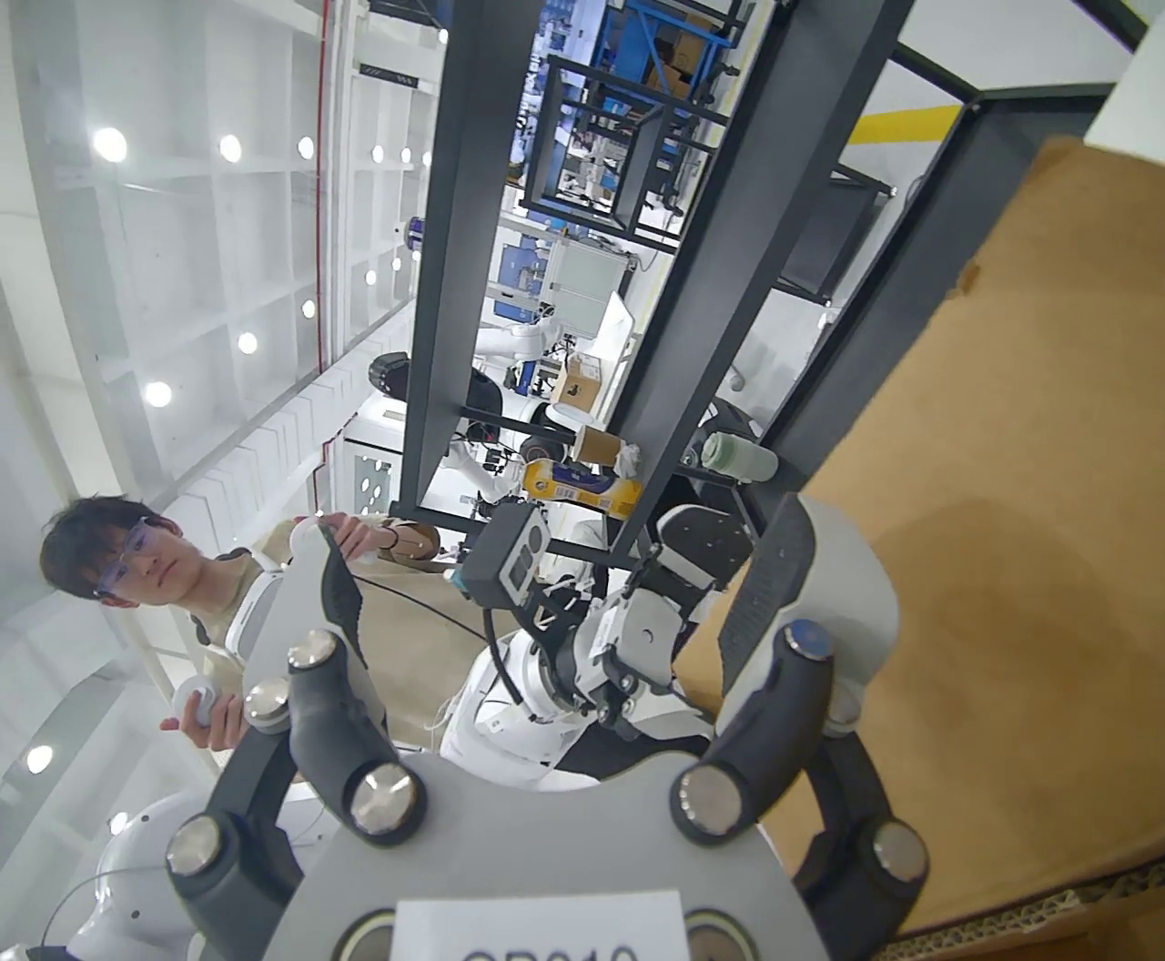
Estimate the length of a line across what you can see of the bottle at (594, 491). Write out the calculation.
Actual size ≈ 17.0 cm
Endpoints: (523, 474), (635, 502)
Size in the image = √((635 - 523)² + (502 - 474)²) = 115 px
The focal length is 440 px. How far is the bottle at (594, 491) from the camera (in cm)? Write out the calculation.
Distance = focal length × actual size / size in the image = 440 × 17.0 / 115 = 65.0 cm
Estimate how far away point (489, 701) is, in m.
0.371
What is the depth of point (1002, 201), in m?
0.534
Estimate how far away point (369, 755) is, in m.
0.063
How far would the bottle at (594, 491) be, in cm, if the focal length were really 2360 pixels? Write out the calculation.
Distance = focal length × actual size / size in the image = 2360 × 17.0 / 115 = 348.9 cm
